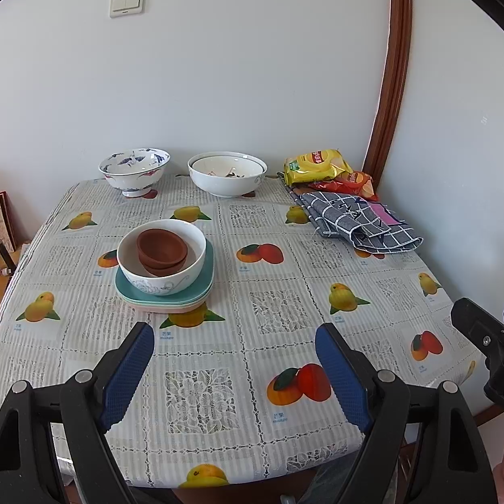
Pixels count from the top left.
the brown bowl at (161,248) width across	71 mm
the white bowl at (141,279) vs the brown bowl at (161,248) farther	The brown bowl
